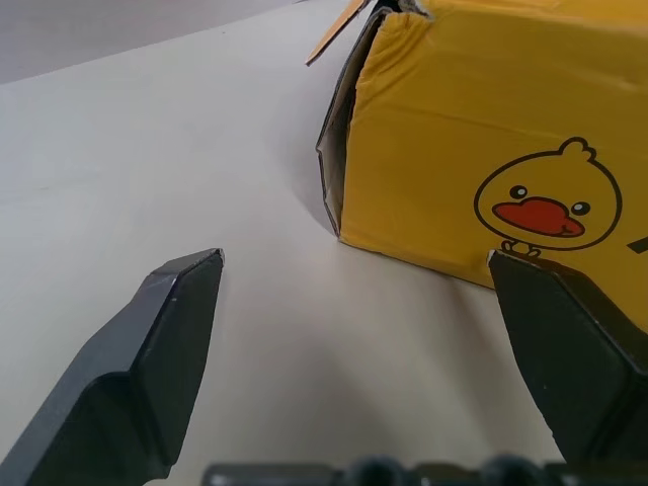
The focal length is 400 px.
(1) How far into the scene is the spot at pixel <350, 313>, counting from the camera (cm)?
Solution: approximately 11.7 centimeters
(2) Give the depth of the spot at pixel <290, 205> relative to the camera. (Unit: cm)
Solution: approximately 14.0 centimeters
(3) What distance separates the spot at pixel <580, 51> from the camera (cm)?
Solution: approximately 7.0 centimeters
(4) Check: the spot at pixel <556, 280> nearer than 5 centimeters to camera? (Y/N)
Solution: N
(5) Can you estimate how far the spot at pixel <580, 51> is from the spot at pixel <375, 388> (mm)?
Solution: approximately 85 millimeters
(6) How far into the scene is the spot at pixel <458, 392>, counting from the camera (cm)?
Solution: approximately 10.2 centimeters
